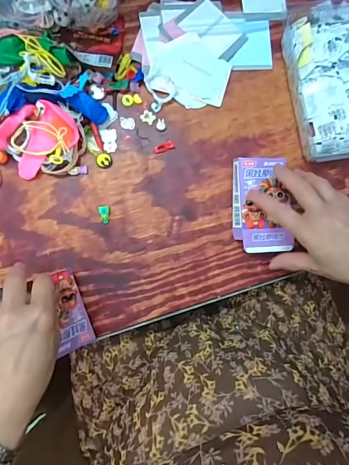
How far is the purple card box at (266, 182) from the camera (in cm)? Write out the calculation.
Edge pixels: (264, 157), (264, 253)
Actual size: about 12.3 cm
Apparent size = 253 - 157 = 96 px
Focal length: about 360 px
Distance from the camera = focal length * actual size / apparent size = 360 * 12.3 / 96 = 46.1 cm
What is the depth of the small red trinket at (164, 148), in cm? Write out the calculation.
Edge pixels: (153, 151), (174, 143)
Actual size: about 3.0 cm
Apparent size = sqrt((174 - 153)^2 + (151 - 143)^2) = 22 px
Distance from the camera = focal length * actual size / apparent size = 360 * 3.0 / 22 = 49.1 cm
